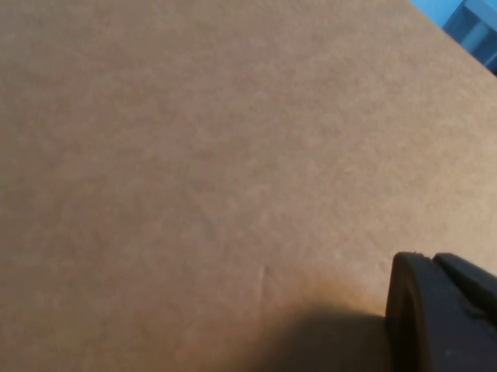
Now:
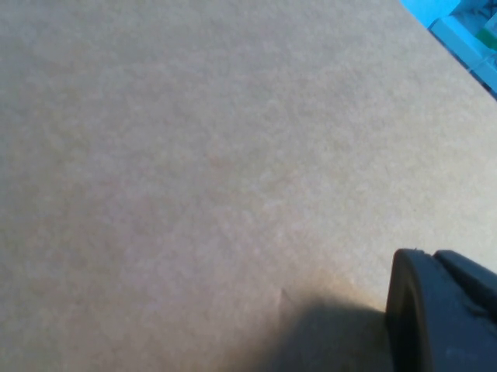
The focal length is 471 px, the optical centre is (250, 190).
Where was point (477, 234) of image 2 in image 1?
[472, 208]
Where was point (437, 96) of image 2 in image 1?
[432, 77]
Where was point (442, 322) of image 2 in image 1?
on the gripper
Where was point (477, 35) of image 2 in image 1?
out of view
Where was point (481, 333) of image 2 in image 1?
on the gripper
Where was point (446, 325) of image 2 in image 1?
on the gripper
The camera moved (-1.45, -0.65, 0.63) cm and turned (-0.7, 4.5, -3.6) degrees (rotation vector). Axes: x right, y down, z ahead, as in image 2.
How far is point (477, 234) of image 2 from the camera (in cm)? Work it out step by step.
Match in image 1: (472, 208)
Lens distortion: small
With the camera's turn undone = (472, 208) rotated by (0.7, -4.5, 3.6) degrees = (427, 214)
Disparity in x = 427 - 477 = -50 px
Pixels from centre = 427 - 250 = 177 px
Depth = (focal length * move right - pixels from centre * move ahead) / disparity = (471 * (-1.45) - 177 * 0.63) / (-50) = (-682.95 - 111.51) / (-50) = -794.46 / (-50) = 15.9 cm
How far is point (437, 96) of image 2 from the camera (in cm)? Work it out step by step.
Match in image 1: (432, 77)
Lens distortion: small
With the camera's turn undone = (432, 77) rotated by (0.7, -4.5, 3.6) degrees = (398, 84)
Disparity in x = 398 - 437 = -39 px
Pixels from centre = 398 - 250 = 148 px
Depth = (focal length * move right - pixels from centre * move ahead) / disparity = (471 * (-1.45) - 148 * 0.63) / (-39) = (-682.95 - 93.24) / (-39) = -776.19 / (-39) = 19.9 cm
